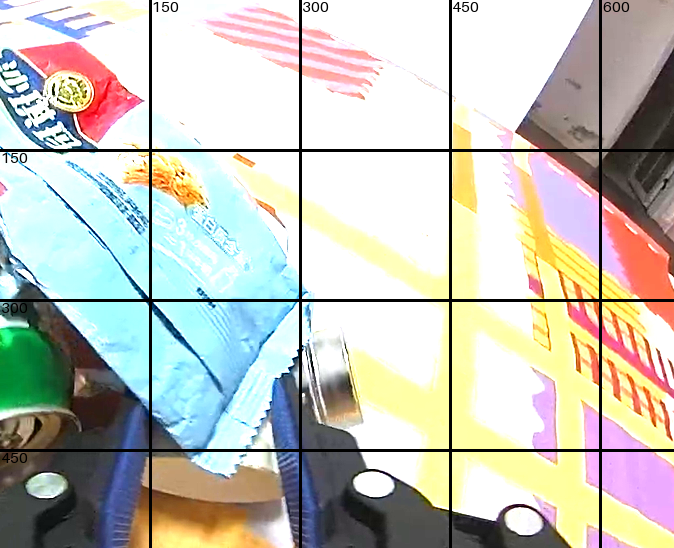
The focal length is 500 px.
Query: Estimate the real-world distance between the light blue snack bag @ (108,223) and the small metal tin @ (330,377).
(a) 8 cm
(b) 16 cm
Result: (a) 8 cm
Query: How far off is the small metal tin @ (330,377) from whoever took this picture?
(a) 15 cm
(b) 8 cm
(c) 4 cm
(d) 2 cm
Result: (a) 15 cm
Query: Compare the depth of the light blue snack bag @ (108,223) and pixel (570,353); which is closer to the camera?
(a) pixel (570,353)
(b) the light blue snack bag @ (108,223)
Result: (b) the light blue snack bag @ (108,223)
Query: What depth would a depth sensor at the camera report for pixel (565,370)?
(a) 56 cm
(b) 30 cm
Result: (b) 30 cm
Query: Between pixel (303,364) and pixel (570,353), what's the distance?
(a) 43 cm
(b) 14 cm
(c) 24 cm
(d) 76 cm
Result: (c) 24 cm
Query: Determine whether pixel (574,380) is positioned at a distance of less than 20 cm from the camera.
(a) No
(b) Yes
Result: (a) No
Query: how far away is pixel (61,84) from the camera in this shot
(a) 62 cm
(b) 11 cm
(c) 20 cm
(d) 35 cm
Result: (b) 11 cm
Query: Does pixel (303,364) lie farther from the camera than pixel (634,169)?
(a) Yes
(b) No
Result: (b) No
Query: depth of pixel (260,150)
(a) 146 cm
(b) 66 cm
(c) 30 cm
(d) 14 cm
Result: (c) 30 cm
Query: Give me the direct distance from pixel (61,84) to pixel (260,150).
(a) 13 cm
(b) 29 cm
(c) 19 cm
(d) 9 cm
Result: (c) 19 cm
